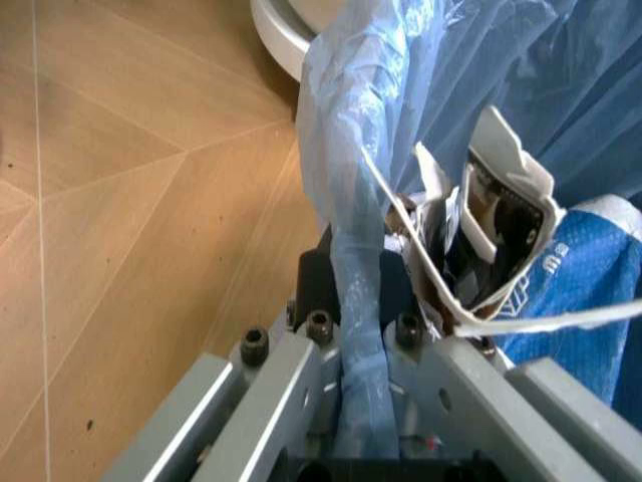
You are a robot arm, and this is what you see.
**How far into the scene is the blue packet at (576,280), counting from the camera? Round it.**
17 centimeters

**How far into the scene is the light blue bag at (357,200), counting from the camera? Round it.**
11 centimeters

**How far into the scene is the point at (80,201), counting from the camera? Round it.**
45 centimeters

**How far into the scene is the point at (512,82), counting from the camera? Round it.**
19 centimeters

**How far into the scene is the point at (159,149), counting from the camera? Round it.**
49 centimeters

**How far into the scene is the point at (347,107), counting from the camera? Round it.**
10 centimeters

